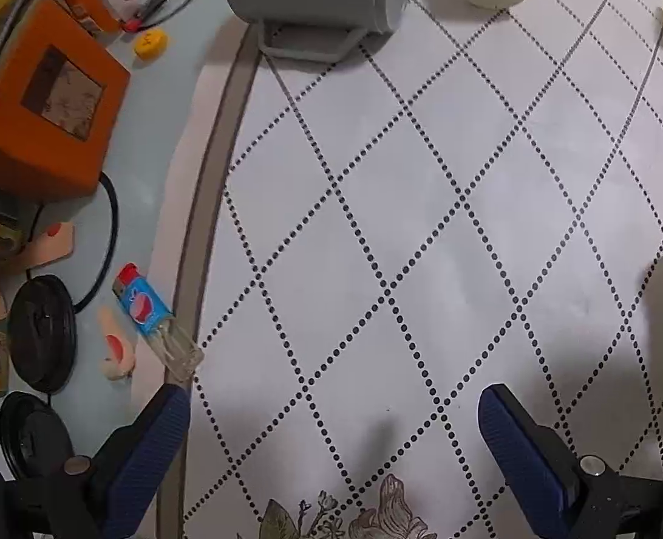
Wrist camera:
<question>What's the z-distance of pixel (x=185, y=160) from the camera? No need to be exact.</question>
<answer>9 in</answer>
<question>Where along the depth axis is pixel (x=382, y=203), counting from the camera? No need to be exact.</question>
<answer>8 in</answer>
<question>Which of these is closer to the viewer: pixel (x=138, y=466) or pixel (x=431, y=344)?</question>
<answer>pixel (x=138, y=466)</answer>
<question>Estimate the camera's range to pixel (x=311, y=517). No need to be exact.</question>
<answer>7 in</answer>
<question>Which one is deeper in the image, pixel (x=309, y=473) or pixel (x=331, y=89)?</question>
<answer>pixel (x=331, y=89)</answer>
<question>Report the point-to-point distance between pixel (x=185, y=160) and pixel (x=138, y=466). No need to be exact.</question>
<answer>8 in</answer>
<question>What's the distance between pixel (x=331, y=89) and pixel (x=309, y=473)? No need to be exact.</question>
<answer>9 in</answer>
